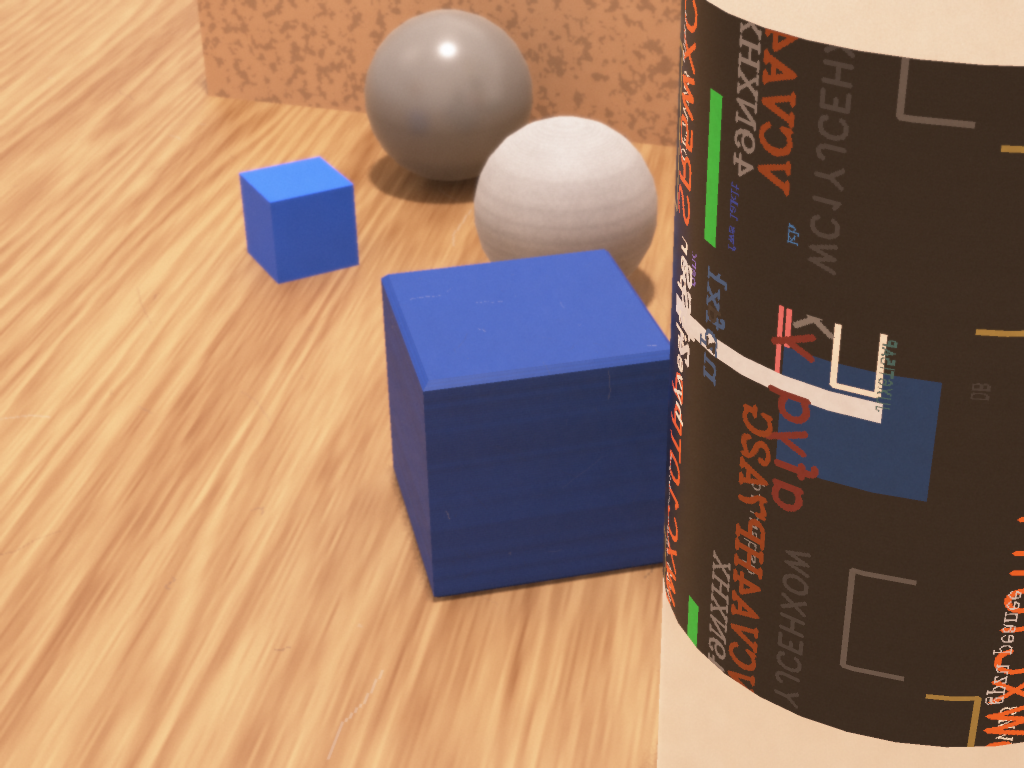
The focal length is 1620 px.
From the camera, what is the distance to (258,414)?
12.42 inches

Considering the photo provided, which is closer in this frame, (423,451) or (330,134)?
(423,451)

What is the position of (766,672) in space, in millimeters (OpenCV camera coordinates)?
(28, 32, 178)

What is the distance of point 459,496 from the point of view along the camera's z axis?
0.830 feet

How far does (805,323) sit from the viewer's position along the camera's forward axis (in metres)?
0.155

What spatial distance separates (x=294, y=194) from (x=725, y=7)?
220 mm

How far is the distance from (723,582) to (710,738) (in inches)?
0.92

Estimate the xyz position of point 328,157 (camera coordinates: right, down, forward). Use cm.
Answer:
(-4.9, -6.1, 43.4)

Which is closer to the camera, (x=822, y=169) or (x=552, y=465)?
(x=822, y=169)

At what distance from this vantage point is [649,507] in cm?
26.2

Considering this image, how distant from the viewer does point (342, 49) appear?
0.456m

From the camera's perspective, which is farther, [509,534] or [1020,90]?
[509,534]

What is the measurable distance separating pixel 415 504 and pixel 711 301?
0.114 meters

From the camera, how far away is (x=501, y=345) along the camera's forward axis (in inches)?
9.93

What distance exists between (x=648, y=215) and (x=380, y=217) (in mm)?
85

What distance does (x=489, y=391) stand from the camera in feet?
0.804

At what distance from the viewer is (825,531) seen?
0.539ft
